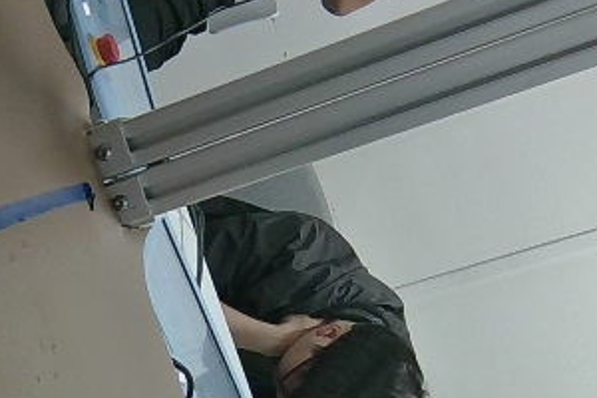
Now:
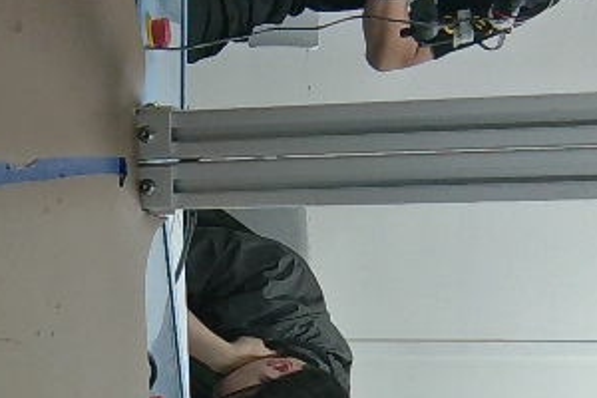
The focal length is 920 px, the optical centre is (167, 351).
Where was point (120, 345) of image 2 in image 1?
[138, 364]
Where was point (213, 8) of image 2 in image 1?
[162, 9]
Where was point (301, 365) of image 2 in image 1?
[350, 325]
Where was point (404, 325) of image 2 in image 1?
[450, 255]
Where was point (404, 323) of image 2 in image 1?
[449, 253]
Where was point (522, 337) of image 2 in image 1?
[572, 231]
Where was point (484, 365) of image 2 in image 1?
[542, 270]
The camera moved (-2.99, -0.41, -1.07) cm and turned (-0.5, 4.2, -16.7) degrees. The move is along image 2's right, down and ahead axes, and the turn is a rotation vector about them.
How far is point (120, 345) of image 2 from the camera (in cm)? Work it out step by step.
Same point in image 1: (138, 364)
Lens distortion: small
With the camera's turn undone = (138, 364) rotated by (0.5, -4.2, 16.7) degrees = (70, 337)
Parallax in x = 70 - 120 = -50 px
Pixels from centre = 70 - 167 = -97 px
Depth = (focal length * move right - pixels from centre * move ahead) / parallax = (920 * (-2.99) - (-97) * (-1.07)) / (-50) = (-2750.8 - 103.79) / (-50) = -2854.59 / (-50) = 57.1 cm
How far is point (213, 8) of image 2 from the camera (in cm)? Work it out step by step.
Same point in image 1: (162, 9)
Lens distortion: small
With the camera's turn undone = (162, 9) rotated by (0.5, -4.2, 16.7) degrees = (195, 4)
Parallax in x = 195 - 213 = -18 px
Pixels from centre = 195 - 167 = 28 px
Depth = (focal length * move right - pixels from centre * move ahead) / parallax = (920 * (-2.99) - 28 * (-1.07)) / (-18) = (-2750.8 - (-29.96)) / (-18) = -2720.84 / (-18) = 151.2 cm
